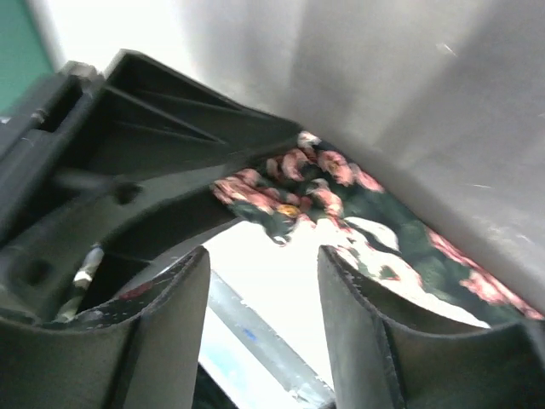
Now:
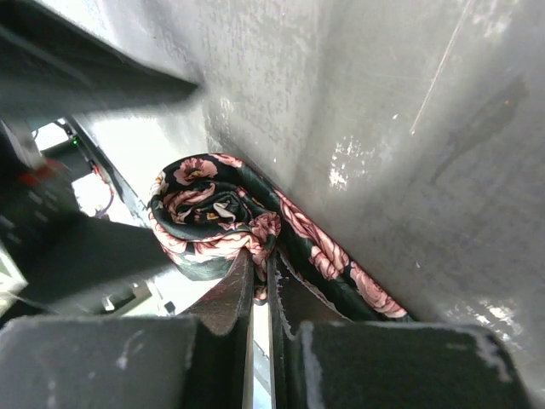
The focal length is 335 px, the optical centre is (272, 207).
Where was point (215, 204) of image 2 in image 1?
[309, 190]
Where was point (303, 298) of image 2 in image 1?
on the gripper
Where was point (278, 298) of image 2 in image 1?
on the gripper
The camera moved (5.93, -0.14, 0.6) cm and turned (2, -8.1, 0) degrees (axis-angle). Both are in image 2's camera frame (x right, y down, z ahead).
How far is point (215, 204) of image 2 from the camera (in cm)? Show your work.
In image 1: (309, 190)
Lens distortion: small
With the camera's turn undone = (309, 190) rotated by (-2, 8.1, 0) degrees = (358, 201)
Shift in x = 358 - 215 = 143 px
Pixels from centre = 358 - 272 = 86 px
Depth = (focal length * move right - pixels from centre * move ahead) / shift = (335 * 5.93 - 86 * 0.6) / 143 = (1986.55 - 51.6) / 143 = 1934.95 / 143 = 13.5 cm
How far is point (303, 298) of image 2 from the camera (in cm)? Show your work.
In image 1: it moves with the camera, so can't triangulate
Depth ≈ 8.9 cm
